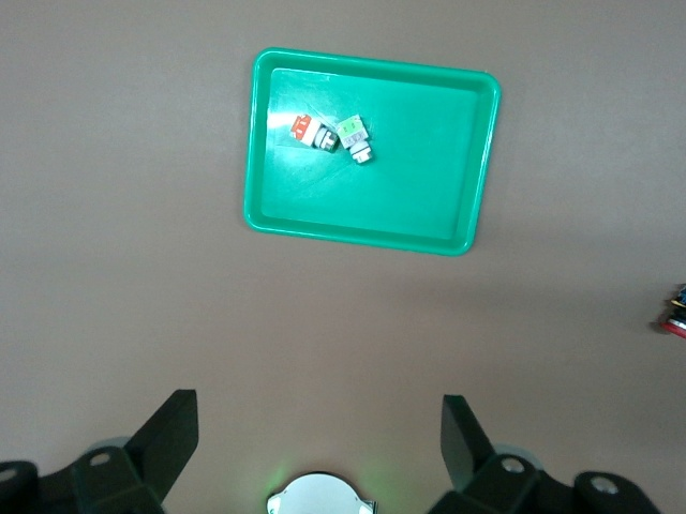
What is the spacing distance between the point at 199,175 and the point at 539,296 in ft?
1.803

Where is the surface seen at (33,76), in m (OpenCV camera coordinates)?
(-0.452, -0.268, 0.596)

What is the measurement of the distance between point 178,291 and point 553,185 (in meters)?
0.595

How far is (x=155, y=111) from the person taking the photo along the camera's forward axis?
600 mm

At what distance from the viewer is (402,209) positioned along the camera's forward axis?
0.620 m

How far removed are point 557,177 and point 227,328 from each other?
1.820 feet

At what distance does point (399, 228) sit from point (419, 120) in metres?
0.158

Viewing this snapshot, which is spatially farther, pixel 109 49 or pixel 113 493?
pixel 109 49

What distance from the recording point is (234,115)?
59.8 cm

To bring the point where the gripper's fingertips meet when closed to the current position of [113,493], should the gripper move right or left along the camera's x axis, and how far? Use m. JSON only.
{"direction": "left", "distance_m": 0.040}

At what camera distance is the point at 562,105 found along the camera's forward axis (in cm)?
57.7

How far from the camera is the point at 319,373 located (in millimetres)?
684

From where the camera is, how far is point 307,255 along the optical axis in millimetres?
640

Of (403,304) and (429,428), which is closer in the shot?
(403,304)

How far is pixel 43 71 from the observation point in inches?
23.36

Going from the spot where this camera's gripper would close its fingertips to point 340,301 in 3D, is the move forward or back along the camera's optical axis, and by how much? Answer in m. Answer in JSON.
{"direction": "forward", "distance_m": 0.490}

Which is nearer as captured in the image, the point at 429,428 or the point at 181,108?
the point at 181,108

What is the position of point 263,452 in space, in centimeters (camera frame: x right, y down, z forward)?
(-14.6, 33.4, 72.4)

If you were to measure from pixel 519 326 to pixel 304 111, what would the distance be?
1.515ft

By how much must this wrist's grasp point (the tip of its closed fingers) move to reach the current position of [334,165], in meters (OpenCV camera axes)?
(-0.007, -0.203, 0.445)

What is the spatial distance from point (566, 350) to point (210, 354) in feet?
1.890

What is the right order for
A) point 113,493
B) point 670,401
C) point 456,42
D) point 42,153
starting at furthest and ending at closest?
point 670,401, point 42,153, point 456,42, point 113,493

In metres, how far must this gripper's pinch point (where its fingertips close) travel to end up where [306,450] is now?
0.618

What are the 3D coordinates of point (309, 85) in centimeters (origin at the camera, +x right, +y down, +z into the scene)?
(-5.3, -24.9, 58.4)

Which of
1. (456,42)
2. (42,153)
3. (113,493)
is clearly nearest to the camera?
(113,493)

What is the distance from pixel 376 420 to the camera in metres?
0.699

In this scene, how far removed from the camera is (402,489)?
72.8cm
